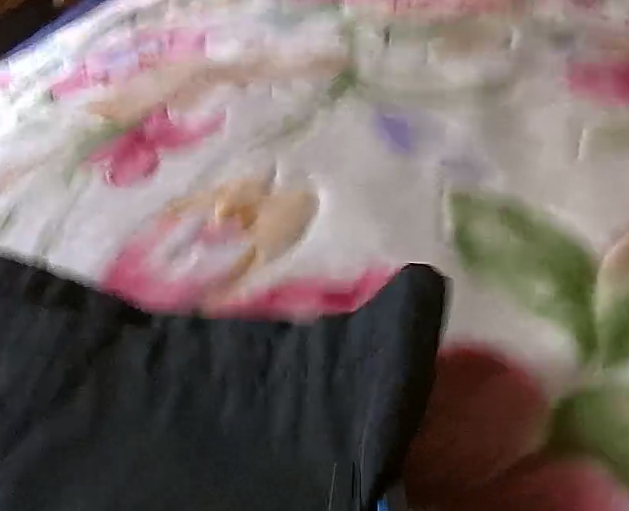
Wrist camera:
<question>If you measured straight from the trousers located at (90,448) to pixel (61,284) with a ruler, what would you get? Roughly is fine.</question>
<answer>10 cm</answer>
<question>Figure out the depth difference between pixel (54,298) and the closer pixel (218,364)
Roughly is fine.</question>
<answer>4 cm</answer>
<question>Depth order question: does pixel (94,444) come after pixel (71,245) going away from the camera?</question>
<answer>No</answer>
